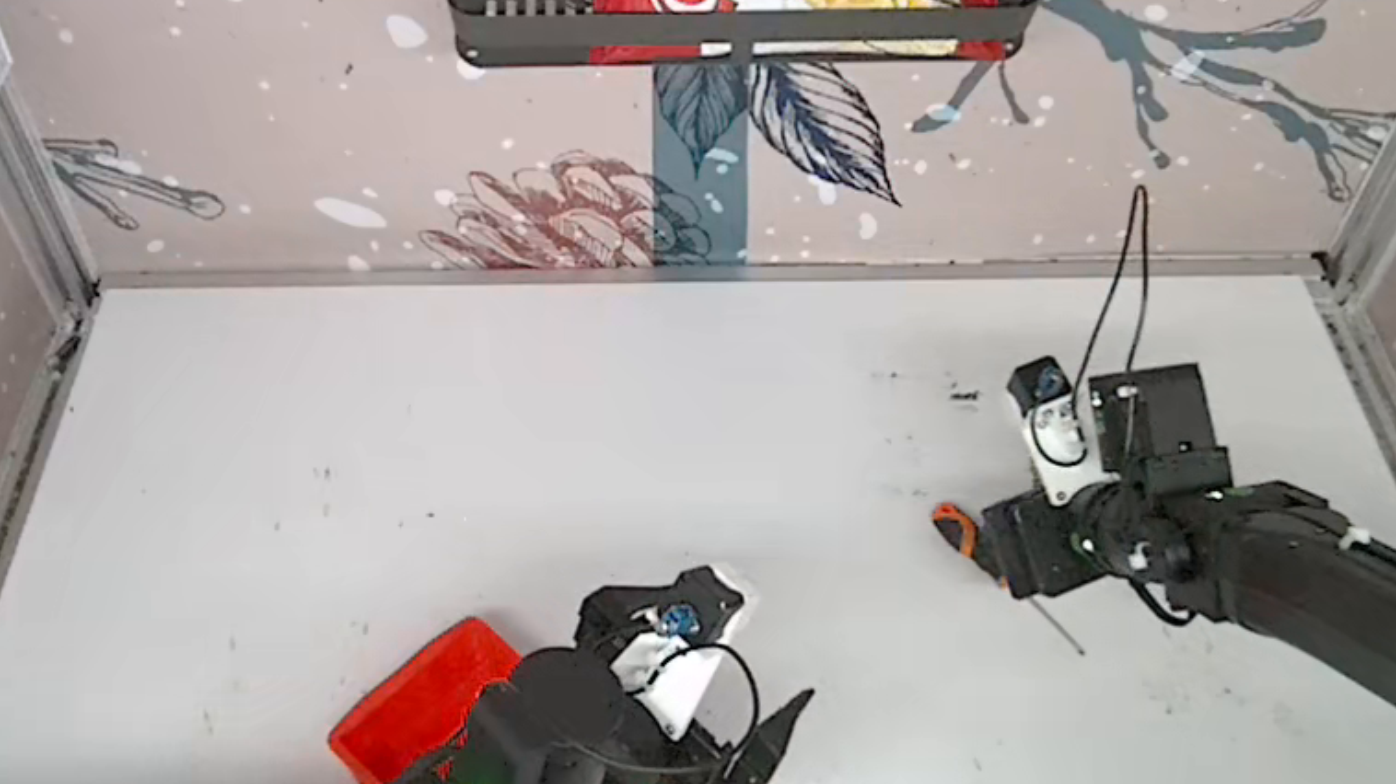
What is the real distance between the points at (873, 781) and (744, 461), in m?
0.282
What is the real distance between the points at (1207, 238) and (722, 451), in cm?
52.4
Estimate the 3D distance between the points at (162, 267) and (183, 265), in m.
0.019
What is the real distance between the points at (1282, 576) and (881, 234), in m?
0.656
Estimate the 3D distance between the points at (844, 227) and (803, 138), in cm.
9.8
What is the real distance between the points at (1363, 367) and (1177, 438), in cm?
56.2
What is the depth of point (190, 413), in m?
1.143
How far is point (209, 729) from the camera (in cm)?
95.2
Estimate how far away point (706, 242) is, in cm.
125.8
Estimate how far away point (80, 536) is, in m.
1.072
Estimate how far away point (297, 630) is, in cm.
100.2
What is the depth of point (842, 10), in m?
0.895
